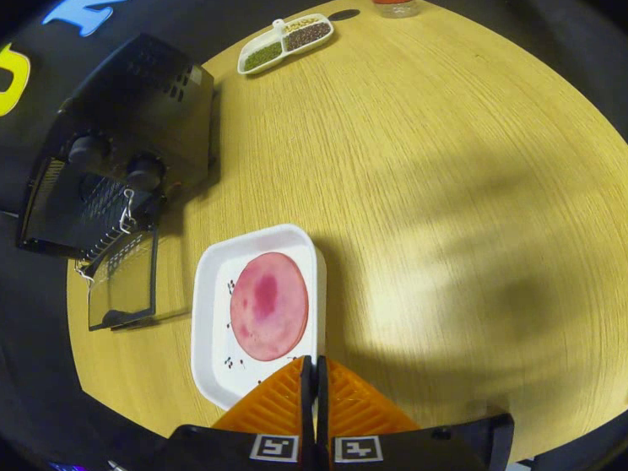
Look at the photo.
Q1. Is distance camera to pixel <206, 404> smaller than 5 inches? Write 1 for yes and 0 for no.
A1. 0

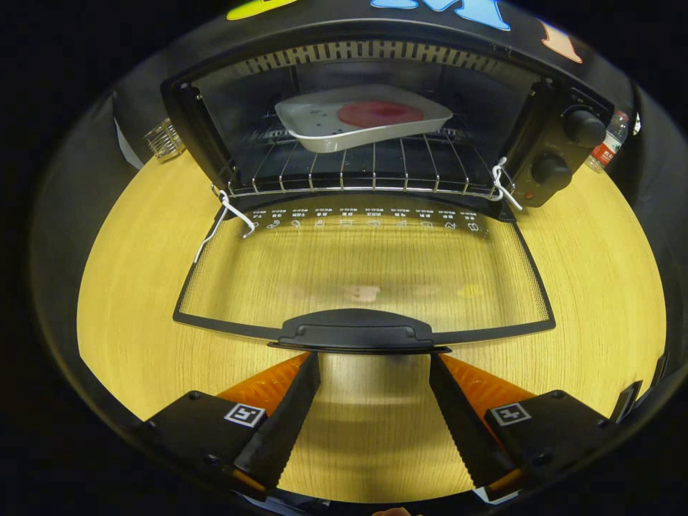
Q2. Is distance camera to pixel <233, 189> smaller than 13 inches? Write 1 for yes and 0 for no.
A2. 1

